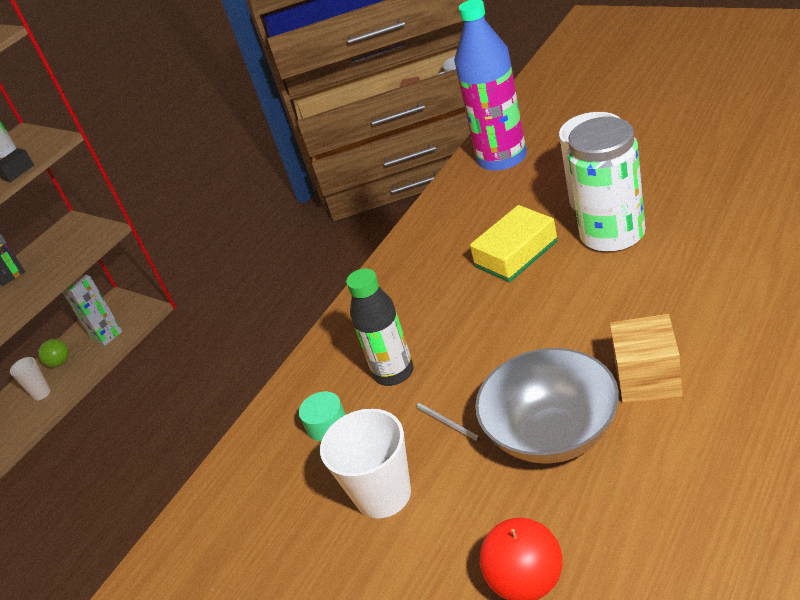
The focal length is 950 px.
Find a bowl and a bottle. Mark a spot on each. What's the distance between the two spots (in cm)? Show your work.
Bowl: at (547, 404), depth ≈ 93.7 cm
Bottle: at (488, 92), depth ≈ 119.4 cm
Gap across the image ≈ 36.5 cm
Depth gap = 119.4 - 93.7 = 25.7 cm
Straight-line distance = sqrt(gap across the image^2 + depth gap^2) = sqrt(36.5^2 + 25.7^2) = 44.6 cm
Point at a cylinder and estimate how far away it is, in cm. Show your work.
Location: (320, 413)
Opposite edges: (305, 428), (335, 395)
Apparent span = sqrt((335 - 305)^2 + (428 - 395)^2) = 45 px
Real span ≈ 4.6 cm
Distance = focal length * real span / apparent span = 950 * 4.6 / 45 = 97.1 cm
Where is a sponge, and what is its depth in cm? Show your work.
Location: (514, 243)
Opposite edges: (483, 269), (545, 216)
Apparent span = sqrt((545 - 483)^2 + (269 - 216)^2) = 82 px
Real span ≈ 9.6 cm
Distance = focal length * real span / apparent span = 950 * 9.6 / 82 = 111.2 cm
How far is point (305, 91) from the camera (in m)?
2.556
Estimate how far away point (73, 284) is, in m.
2.439
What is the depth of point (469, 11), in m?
1.146
